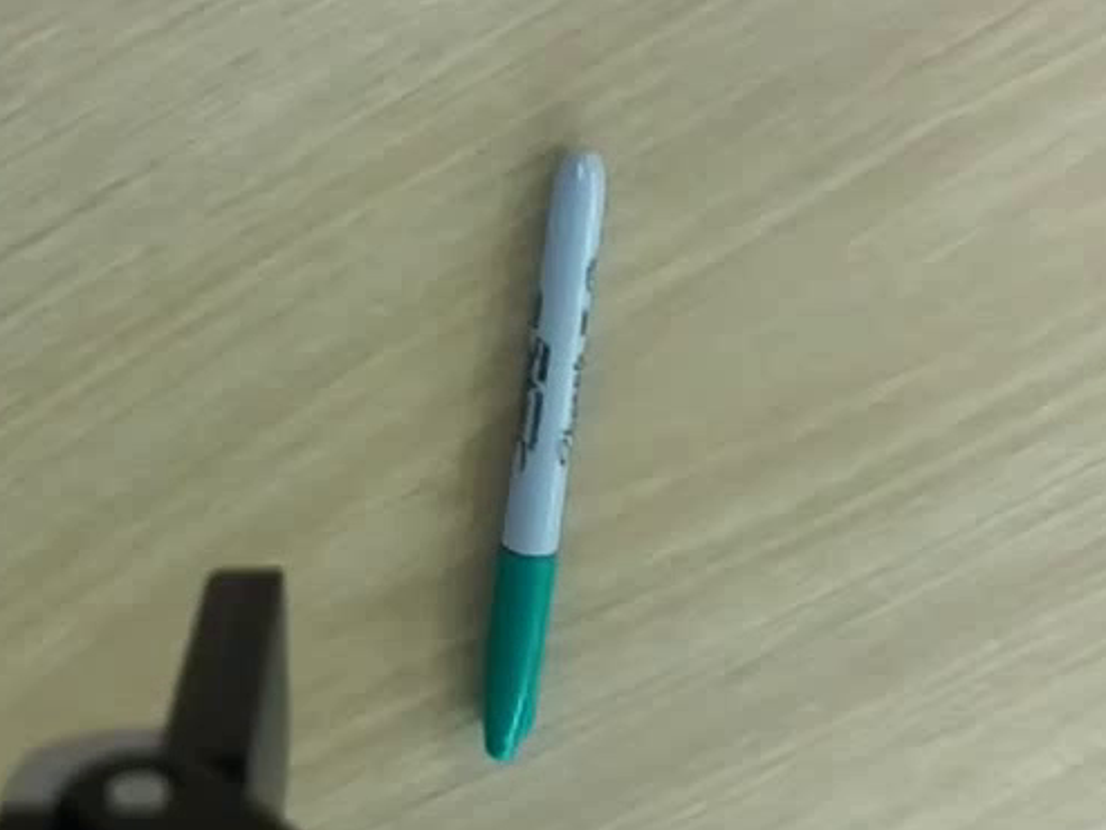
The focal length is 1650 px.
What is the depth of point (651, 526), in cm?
36.0
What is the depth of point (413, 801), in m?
0.373
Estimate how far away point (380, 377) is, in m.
0.342
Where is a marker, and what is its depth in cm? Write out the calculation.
Pixel: (539, 456)
Endpoints: (496, 761), (587, 151)
Apparent size = sqrt((587 - 496)**2 + (761 - 151)**2) = 617 px
Actual size ~ 12.9 cm
Depth = focal length * actual size / apparent size = 1650 * 12.9 / 617 = 34.5 cm
